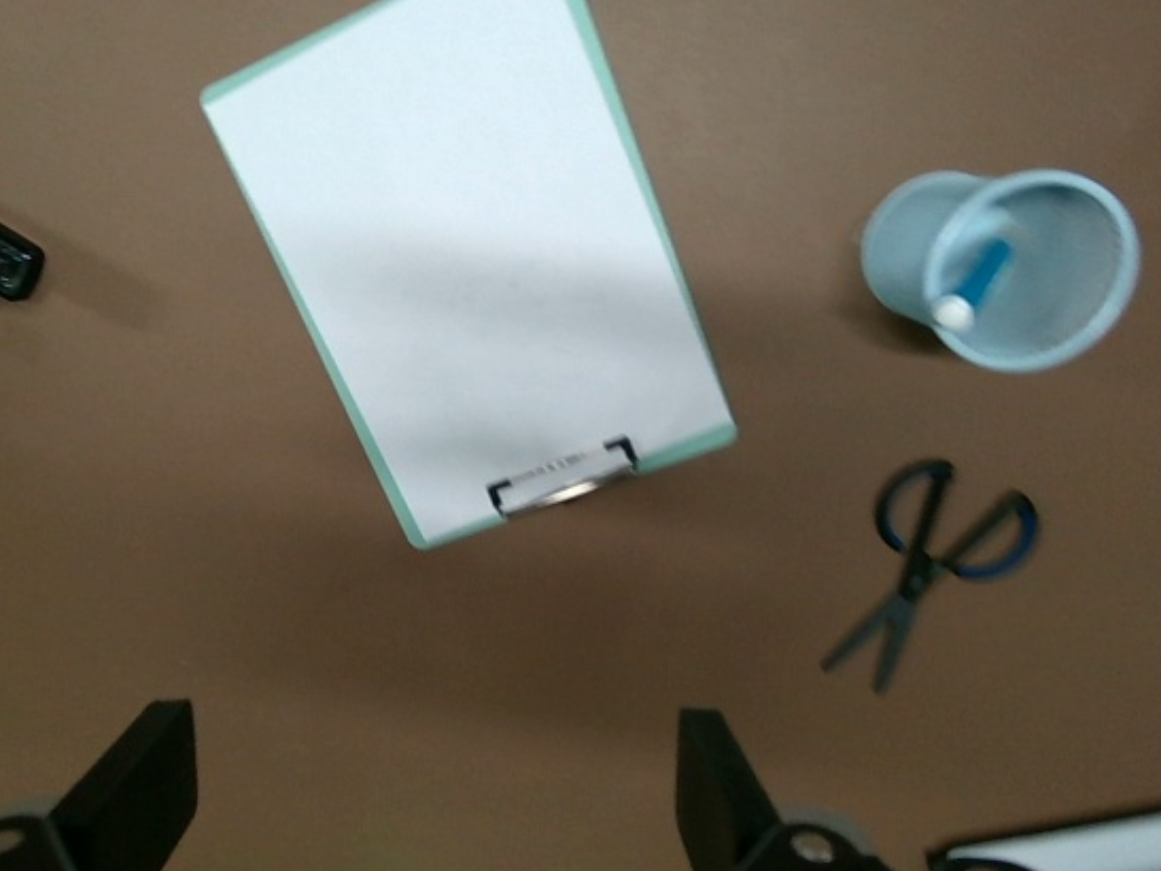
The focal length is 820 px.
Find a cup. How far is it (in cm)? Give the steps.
Position in the image: (1064, 213)
Edge pixels: (997, 176), (1005, 372)
Size in the image = √((1005 - 997)² + (372 - 176)²) = 196 px
True size ≈ 9.1 cm
Depth = focal length × true size / size in the image = 820 × 9.1 / 196 = 38.1 cm
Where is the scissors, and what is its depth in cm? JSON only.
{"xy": [915, 576], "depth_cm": 51.9}
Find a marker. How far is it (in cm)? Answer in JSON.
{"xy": [979, 281], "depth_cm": 41.9}
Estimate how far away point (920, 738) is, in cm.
55.6
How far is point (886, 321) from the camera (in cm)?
47.7
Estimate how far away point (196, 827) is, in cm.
64.1
